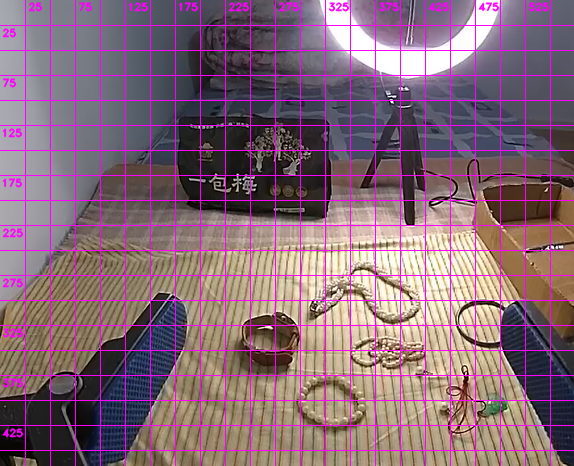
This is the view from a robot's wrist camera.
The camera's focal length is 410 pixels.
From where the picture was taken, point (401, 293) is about 18.4 inches away.
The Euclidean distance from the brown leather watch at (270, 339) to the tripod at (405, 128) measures 14.1 inches.
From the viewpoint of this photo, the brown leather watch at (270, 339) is 16.7 inches away.
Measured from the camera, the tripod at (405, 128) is 22.2 inches away.
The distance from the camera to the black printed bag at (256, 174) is 23.5 inches.
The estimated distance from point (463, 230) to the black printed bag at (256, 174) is 12.6 inches.
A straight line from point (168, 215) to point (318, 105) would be 25.7 inches long.
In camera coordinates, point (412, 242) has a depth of 21.0 inches.
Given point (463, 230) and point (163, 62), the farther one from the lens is point (163, 62).
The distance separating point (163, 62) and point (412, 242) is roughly 32.6 inches.
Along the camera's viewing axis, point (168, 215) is 24.6 inches out.
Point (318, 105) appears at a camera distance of 43.8 inches.
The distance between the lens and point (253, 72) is 48.6 inches.
